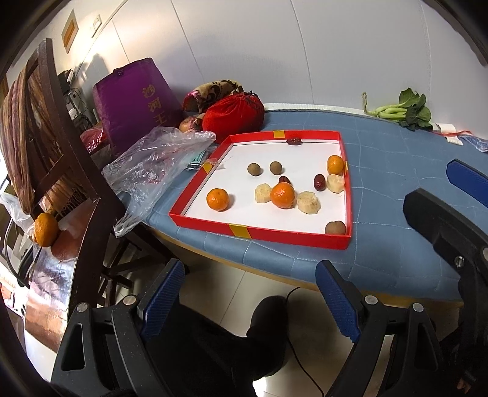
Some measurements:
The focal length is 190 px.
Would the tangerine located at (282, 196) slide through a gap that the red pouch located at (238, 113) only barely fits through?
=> yes
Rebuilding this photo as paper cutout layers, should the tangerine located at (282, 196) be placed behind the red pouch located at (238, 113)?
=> no
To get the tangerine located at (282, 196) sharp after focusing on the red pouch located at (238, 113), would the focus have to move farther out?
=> no
